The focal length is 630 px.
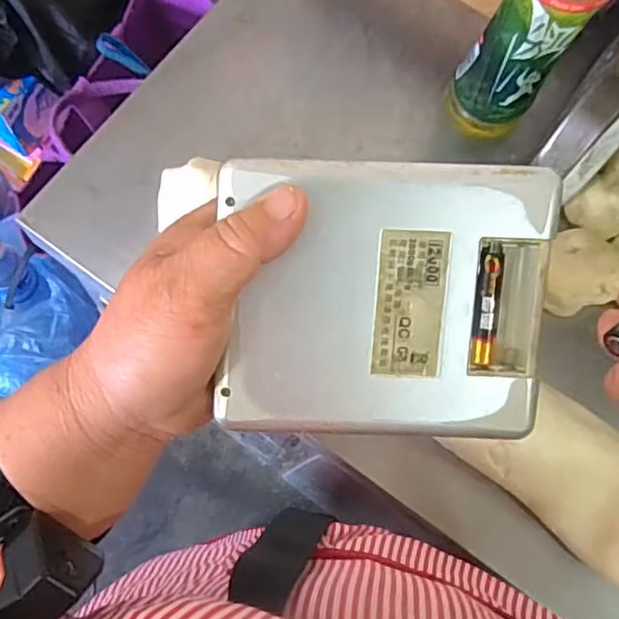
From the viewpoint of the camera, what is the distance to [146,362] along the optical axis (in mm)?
216

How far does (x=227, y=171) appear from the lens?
9.03 inches

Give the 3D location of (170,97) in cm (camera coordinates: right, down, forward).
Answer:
(-12.5, -18.9, 55.4)

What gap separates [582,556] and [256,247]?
1.243 feet

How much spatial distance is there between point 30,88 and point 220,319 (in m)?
0.743

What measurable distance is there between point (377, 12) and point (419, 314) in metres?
0.465

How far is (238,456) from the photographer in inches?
48.79

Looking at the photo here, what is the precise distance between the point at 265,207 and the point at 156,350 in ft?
0.206

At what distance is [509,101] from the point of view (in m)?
0.530

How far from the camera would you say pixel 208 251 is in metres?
0.215

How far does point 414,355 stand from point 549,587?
325 millimetres

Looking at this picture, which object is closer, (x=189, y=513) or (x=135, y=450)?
(x=135, y=450)

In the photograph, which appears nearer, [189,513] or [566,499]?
[566,499]

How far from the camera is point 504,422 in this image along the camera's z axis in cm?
25.0

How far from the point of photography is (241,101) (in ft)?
1.843

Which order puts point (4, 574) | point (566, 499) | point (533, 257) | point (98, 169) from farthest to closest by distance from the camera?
point (98, 169) → point (566, 499) → point (533, 257) → point (4, 574)

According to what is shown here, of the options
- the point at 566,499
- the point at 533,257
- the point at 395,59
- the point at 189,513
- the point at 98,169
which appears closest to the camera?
the point at 533,257

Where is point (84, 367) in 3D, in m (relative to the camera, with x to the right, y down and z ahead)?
(-0.085, 0.022, 0.230)

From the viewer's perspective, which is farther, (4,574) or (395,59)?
(395,59)

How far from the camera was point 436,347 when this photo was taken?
24.5cm

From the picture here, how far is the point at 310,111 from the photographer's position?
0.566 m

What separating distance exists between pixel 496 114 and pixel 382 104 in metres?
0.100

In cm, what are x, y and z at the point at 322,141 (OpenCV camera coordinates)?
(1.0, -14.7, 55.8)
